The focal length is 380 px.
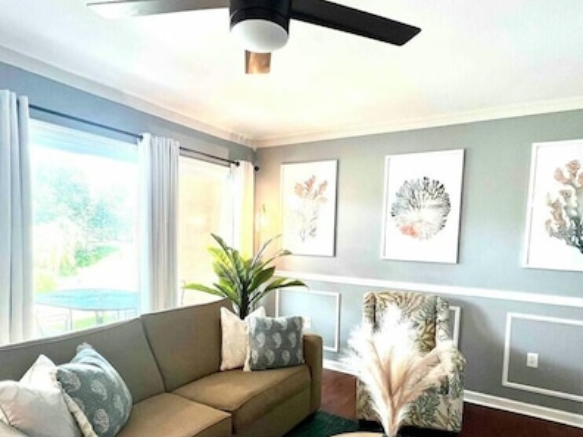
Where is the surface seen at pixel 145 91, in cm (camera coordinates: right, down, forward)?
(-118, -99, 318)

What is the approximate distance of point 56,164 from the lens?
2750 mm

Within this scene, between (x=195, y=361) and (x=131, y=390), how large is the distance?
0.48 meters

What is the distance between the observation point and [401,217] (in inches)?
146

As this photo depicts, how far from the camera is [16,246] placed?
7.57ft

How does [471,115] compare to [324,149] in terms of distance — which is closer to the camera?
[471,115]

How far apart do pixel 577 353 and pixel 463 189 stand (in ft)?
5.15

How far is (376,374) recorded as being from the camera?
1.42 m

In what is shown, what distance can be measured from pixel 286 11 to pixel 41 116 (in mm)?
2023

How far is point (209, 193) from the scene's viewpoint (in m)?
4.06

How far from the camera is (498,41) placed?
7.42 feet

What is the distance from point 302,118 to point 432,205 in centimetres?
144

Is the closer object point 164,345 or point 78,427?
point 78,427

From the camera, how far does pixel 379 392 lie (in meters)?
1.41

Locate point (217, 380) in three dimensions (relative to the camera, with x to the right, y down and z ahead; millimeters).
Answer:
(-477, 1042, 2333)

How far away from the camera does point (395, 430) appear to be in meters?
1.40

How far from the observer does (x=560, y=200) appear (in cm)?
306

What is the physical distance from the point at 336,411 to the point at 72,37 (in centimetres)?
311

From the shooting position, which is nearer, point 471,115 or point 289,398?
point 289,398

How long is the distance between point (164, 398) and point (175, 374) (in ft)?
0.71

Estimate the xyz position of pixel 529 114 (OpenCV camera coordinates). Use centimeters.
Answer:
(188, -80, 322)

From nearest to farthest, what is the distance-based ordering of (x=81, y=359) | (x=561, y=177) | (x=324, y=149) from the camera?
1. (x=81, y=359)
2. (x=561, y=177)
3. (x=324, y=149)

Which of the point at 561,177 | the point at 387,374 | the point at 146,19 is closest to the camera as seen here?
the point at 387,374
